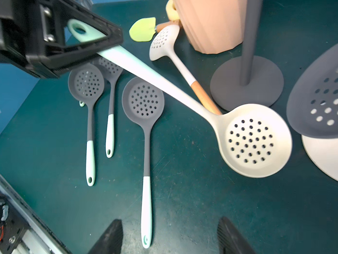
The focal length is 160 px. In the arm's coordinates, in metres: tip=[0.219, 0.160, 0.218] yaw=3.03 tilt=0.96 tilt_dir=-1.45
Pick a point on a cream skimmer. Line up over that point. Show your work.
Cream skimmer: pixel (251, 140)
Where the gripper would land: (203, 225)
Offset right in the picture ~ 0.090 m
Offset up in the picture ~ 0.115 m
Picture right, in the arm's axes = (cos(yaw), sin(yaw)) = (cos(3.03), sin(3.03)) = (-0.994, 0.111)
Picture up, in the arm's axes = (-sin(yaw), cos(yaw)) = (-0.111, -0.994)
Move = offset right * picture right + offset up * picture up = 0.090 * (-0.994, 0.111) + 0.115 * (-0.111, -0.994) = (-0.102, -0.104) m
New position = tip + move = (0.219, 0.160) + (-0.102, -0.104) = (0.117, 0.056) m
Length of the move = sqrt((-0.102)**2 + (-0.104)**2) = 0.146 m
Lined up before moving (within 0.02 m)? 0.146 >= 0.02, so no
